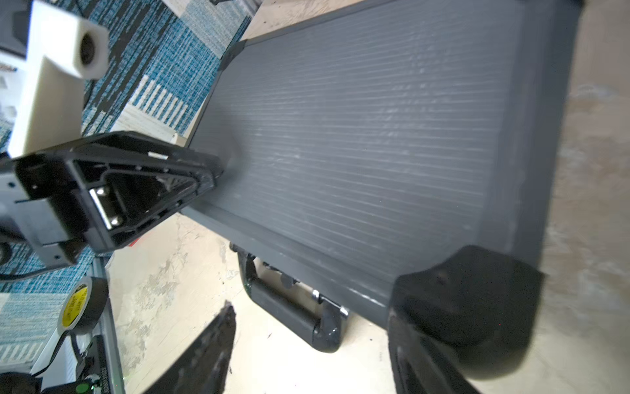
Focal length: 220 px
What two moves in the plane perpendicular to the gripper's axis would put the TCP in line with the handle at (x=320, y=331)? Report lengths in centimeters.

0.7 centimetres to the right / 9.4 centimetres down.

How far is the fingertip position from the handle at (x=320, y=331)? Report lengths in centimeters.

Roughly 11.1 centimetres.

